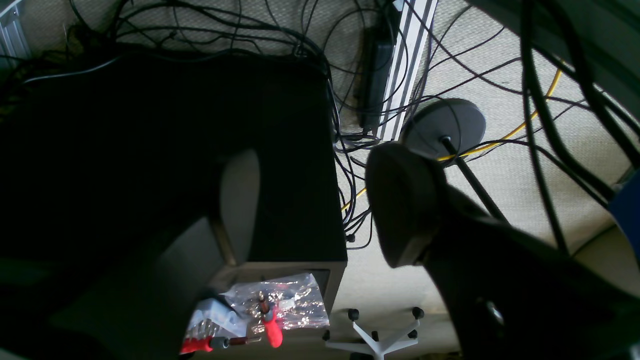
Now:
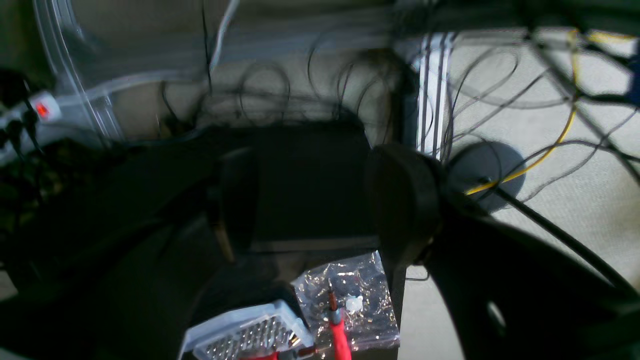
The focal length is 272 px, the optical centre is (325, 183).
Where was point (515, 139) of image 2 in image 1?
[487, 100]
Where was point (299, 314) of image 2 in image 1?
[232, 309]
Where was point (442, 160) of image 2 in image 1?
[407, 115]
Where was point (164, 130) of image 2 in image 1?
[74, 43]
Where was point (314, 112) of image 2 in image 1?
[272, 42]
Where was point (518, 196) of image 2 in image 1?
[469, 155]
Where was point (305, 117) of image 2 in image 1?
[260, 49]
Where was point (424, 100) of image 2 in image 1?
[400, 48]
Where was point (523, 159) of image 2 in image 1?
[485, 121]
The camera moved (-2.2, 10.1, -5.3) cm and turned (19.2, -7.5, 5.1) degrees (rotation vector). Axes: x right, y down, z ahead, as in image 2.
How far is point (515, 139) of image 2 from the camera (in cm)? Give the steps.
In image 1: (487, 100)
Lens distortion: small
Without the rotation = (487, 100) rotated by (-19.2, 7.5, -5.1) degrees = (524, 175)
Parallax in y = 175 - 139 = 36 px
Pixels from centre = 175 - 183 = -8 px
Depth = (focal length * move down - pixels from centre * move ahead) / parallax = (272 * 10.1 - (-8) * (-5.3)) / 36 = (2747.2 - 42.4) / 36 = 2704.8 / 36 = 75.1 cm
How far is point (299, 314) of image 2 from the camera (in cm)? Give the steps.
In image 1: (232, 309)
Lens distortion: small
Without the rotation = (232, 309) rotated by (-19.2, 7.5, -5.1) degrees = (270, 446)
Parallax in y = 446 - 314 = 132 px
Pixels from centre = 446 - 183 = 263 px
Depth = (focal length * move down - pixels from centre * move ahead) / parallax = (272 * 10.1 - 263 * (-5.3)) / 132 = (2747.2 - (-1393.9)) / 132 = 4141.1 / 132 = 31.4 cm
